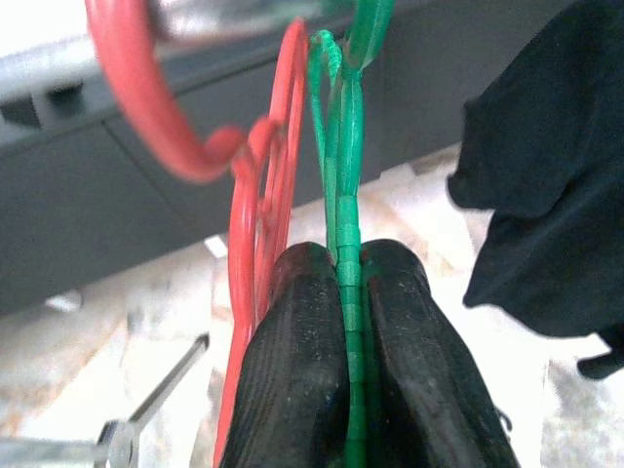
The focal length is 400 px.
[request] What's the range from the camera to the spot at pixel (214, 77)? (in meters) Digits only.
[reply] 0.466
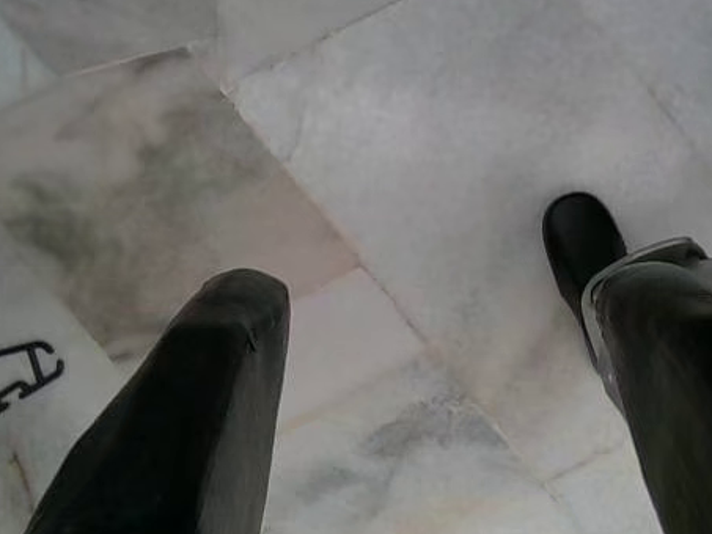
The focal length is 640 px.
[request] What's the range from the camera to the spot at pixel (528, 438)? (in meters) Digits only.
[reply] 0.645
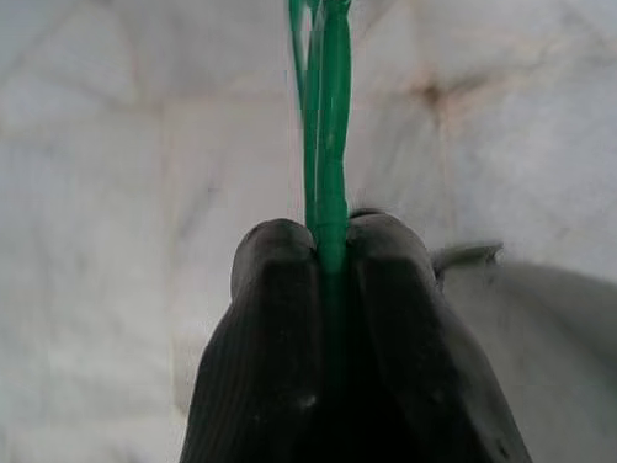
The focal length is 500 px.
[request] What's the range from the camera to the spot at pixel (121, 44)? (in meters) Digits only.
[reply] 0.652
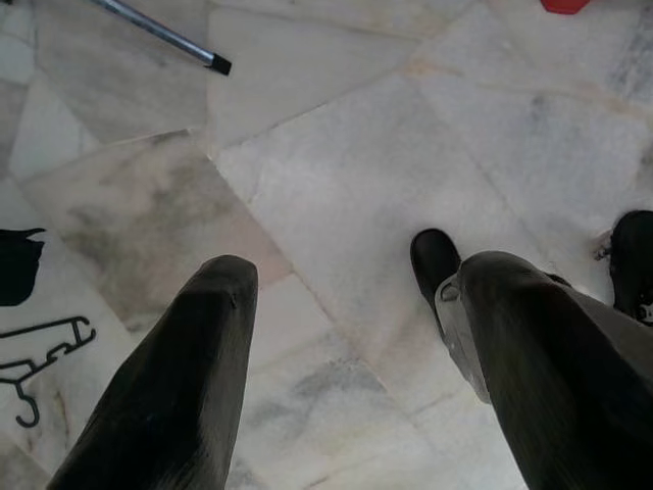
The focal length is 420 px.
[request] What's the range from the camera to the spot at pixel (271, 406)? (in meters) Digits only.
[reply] 0.681
